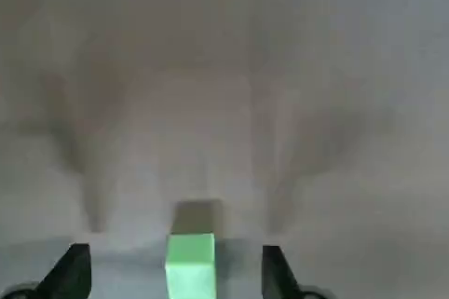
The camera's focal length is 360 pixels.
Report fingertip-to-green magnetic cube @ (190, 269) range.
1.8 cm
